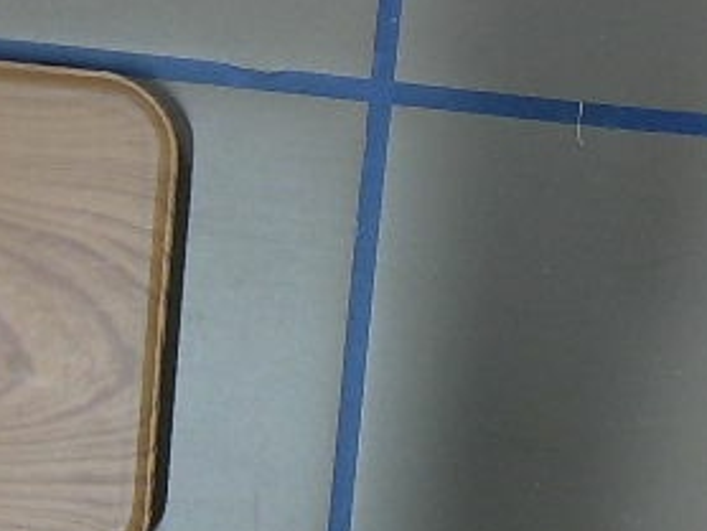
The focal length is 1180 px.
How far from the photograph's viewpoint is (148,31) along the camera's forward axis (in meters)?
0.51

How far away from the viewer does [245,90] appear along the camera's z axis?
0.52 metres

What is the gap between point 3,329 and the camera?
53.0cm

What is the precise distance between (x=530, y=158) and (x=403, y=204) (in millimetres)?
59

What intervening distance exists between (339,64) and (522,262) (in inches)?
4.61

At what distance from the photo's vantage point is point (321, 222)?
1.703 ft

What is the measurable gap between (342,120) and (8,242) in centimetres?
15.1

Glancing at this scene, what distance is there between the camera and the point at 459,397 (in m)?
0.52

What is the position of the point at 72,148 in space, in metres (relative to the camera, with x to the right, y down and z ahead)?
(-0.118, -0.050, 0.520)

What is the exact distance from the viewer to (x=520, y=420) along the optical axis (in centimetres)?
52.4

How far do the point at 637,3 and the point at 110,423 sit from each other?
11.56 inches

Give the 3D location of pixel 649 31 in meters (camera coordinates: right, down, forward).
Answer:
(0.128, -0.102, 0.501)

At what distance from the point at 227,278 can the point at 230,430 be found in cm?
6.8

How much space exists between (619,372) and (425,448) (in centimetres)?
9.3

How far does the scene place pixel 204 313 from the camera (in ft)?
1.73

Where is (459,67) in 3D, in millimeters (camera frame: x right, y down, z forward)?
(46, -86, 508)

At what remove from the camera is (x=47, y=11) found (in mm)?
516

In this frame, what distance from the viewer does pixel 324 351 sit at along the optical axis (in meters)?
0.53
